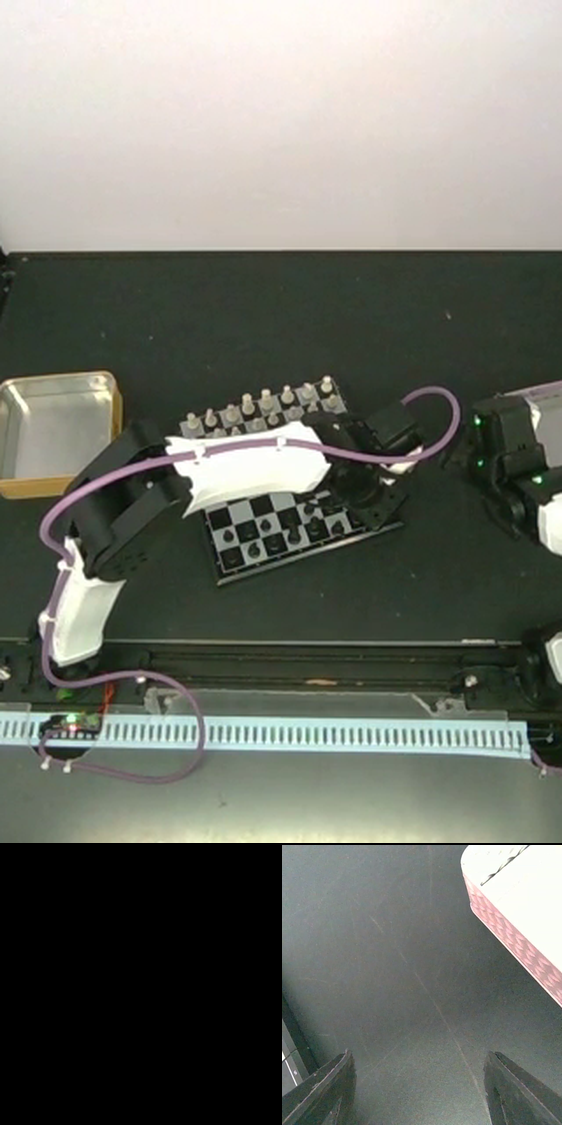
distance camera the tray at column 520, row 955
=> 14.7 centimeters
Give me the range from the camera to the spot at pixel column 556, row 970.
=> 11.2 centimeters
Kindly provide the distance between the tray at column 520, row 955 and the spot at pixel column 489, row 1040.
=> 5.9 centimeters
Which would the camera see as farther away: the spot at pixel column 500, row 940 or the spot at pixel column 382, row 915?
=> the spot at pixel column 382, row 915
